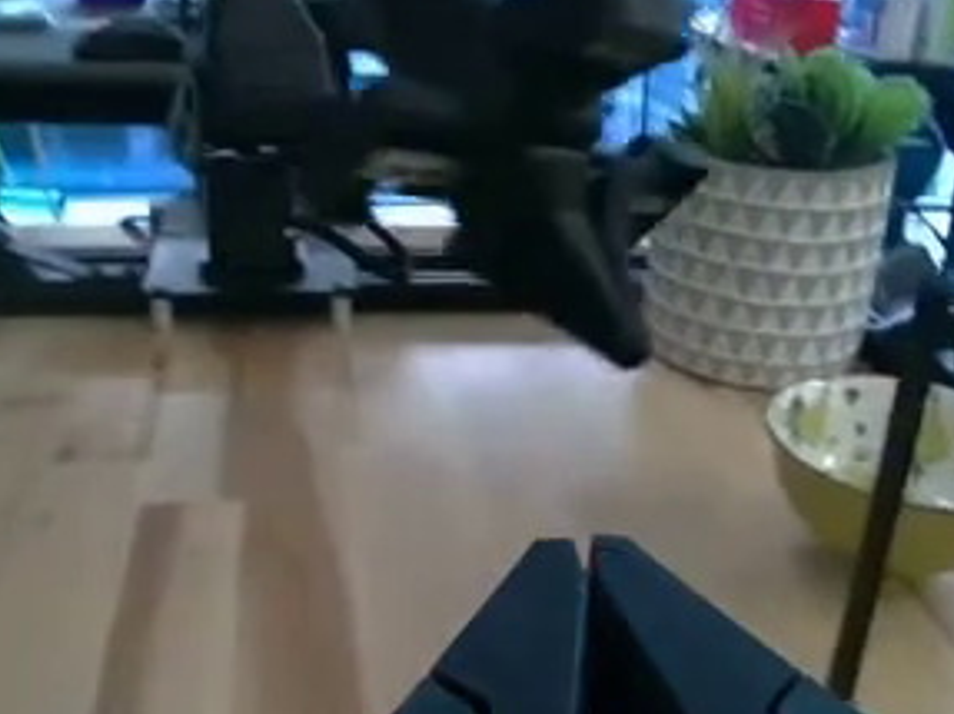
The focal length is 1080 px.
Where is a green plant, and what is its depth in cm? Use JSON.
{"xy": [796, 111], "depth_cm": 57.2}
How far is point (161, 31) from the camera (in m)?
1.162
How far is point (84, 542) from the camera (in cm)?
43.9
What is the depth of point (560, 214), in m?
0.374
